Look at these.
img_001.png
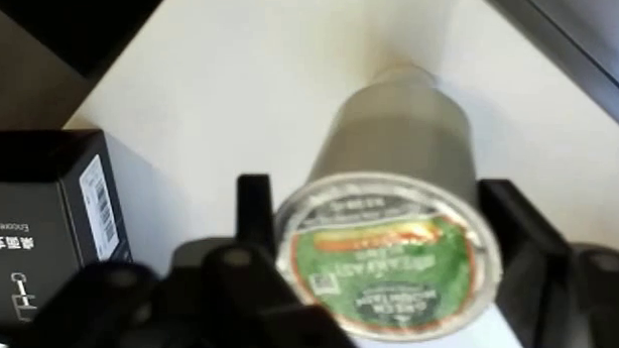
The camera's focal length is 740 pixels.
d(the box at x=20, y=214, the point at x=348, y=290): 297 mm
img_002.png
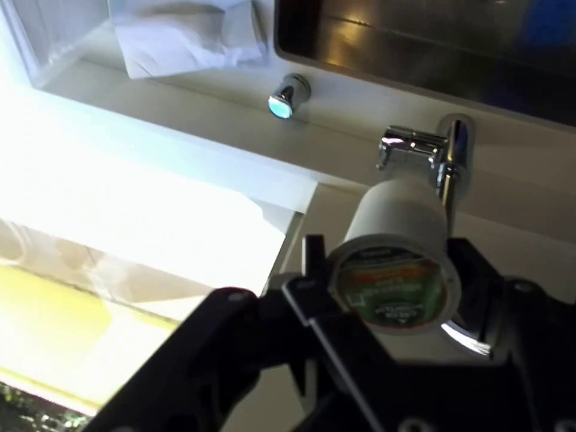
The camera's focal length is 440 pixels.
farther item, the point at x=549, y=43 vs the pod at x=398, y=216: the point at x=549, y=43
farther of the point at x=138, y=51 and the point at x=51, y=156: the point at x=51, y=156
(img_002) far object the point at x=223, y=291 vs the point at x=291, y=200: the point at x=291, y=200
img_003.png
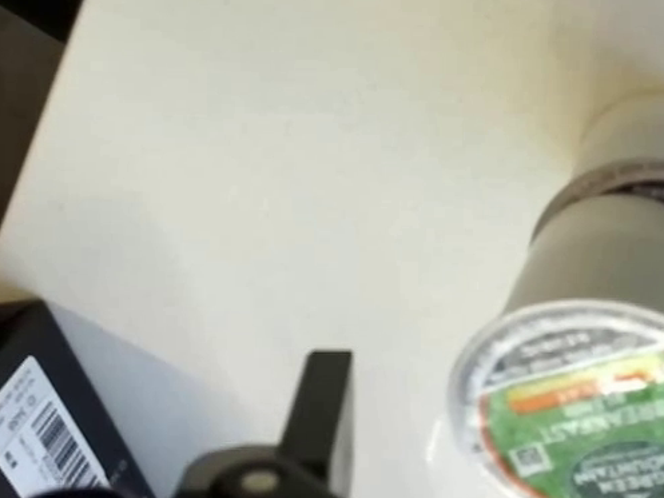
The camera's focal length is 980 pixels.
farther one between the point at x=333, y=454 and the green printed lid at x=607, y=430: the green printed lid at x=607, y=430
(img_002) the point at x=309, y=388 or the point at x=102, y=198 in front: the point at x=309, y=388
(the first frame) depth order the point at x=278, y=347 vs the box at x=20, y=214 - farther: the box at x=20, y=214
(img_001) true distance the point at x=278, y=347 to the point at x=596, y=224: 388 mm
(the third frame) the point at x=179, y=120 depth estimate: 255 mm
